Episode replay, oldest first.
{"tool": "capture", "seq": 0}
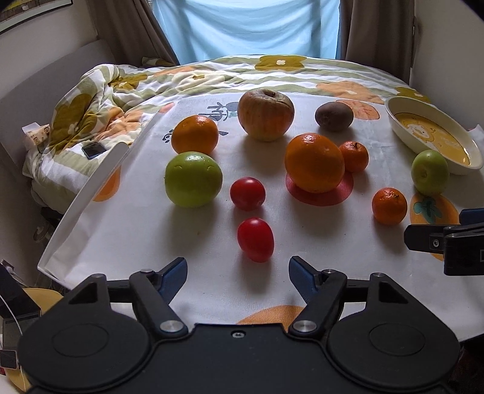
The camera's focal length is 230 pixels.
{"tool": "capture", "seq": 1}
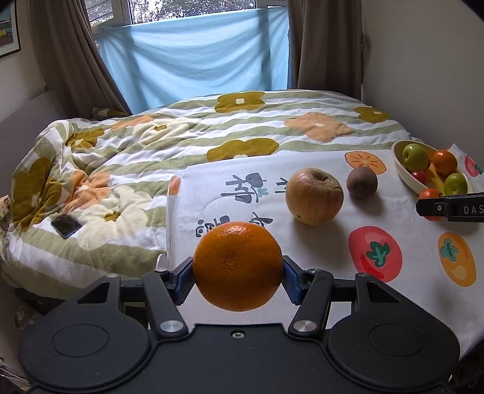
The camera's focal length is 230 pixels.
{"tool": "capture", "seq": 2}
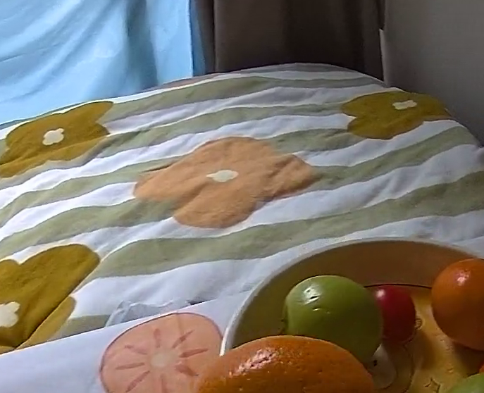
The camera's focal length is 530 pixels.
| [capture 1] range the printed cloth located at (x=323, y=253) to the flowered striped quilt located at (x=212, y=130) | 83.2 centimeters. |
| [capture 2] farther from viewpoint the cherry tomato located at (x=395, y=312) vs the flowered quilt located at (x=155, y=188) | The flowered quilt. |
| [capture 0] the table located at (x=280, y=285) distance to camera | 16.9 centimeters. |
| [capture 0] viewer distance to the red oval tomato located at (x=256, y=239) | 17.1 centimeters. |
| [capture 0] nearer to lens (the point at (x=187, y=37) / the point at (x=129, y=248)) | The point at (x=129, y=248). |
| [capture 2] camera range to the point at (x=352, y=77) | 128.6 centimeters. |
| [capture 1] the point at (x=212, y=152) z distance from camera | 81.1 centimeters. |
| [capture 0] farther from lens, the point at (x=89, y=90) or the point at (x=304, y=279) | The point at (x=89, y=90). |
